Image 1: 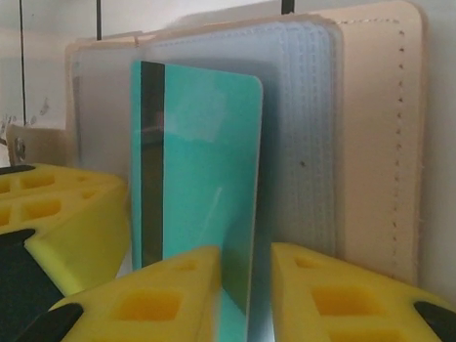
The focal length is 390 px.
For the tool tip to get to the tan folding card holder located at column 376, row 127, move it 3 cm right, 4 cm up and 0 cm forward.
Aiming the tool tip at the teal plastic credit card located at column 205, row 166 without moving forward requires 1 cm left and 2 cm up.
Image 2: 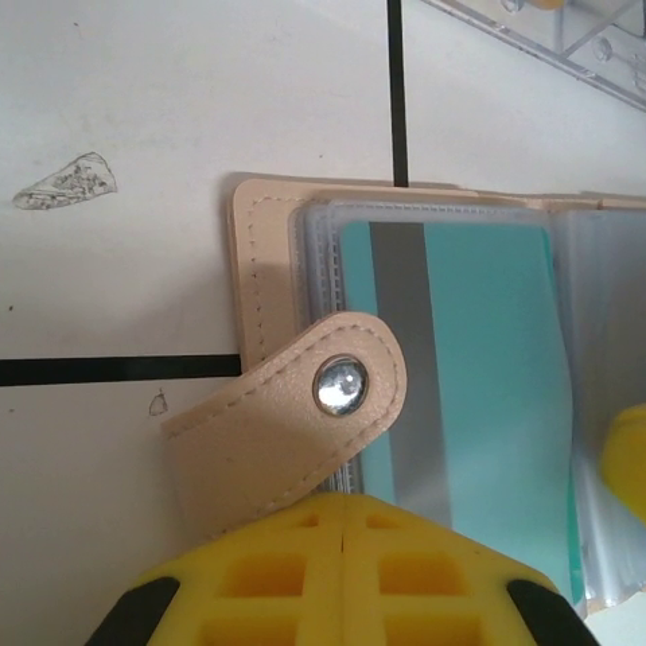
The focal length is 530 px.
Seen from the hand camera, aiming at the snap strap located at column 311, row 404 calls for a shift up.
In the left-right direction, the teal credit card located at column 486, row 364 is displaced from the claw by 3 cm right.
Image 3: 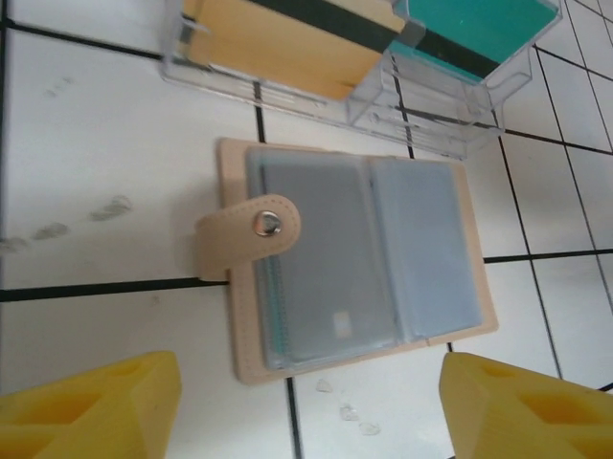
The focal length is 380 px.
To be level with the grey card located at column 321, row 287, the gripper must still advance 7 cm.
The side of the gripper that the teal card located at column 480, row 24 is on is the right.
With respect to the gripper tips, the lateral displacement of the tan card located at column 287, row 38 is 1 cm left.
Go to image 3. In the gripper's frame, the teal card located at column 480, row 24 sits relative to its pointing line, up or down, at 8 cm up.
